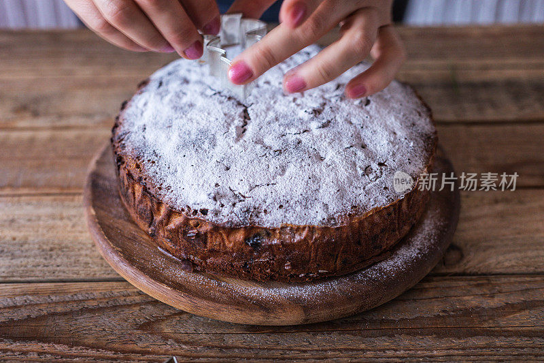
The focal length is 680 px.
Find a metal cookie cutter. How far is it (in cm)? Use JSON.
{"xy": [228, 40], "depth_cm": 56.6}
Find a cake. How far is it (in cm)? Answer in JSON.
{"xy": [272, 171], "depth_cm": 47.0}
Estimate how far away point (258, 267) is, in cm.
46.8
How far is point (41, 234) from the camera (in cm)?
53.7
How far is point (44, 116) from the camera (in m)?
0.67
